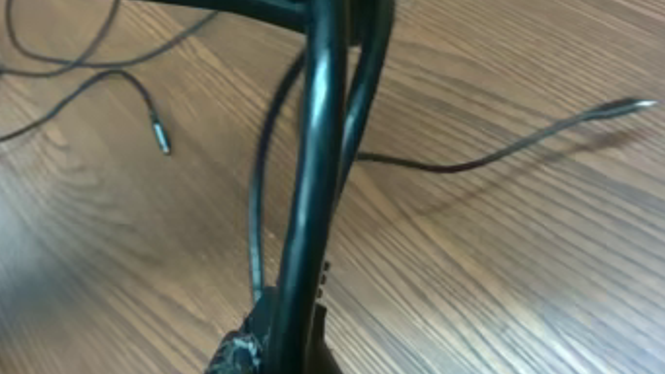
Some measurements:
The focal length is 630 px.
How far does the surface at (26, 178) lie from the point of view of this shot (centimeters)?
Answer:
61.4
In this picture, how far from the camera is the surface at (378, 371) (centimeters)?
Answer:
43.1
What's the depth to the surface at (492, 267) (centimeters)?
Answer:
43.0
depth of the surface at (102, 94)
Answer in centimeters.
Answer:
62.0
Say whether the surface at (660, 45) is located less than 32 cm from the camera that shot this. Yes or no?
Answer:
No
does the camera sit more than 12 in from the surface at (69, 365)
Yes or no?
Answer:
Yes
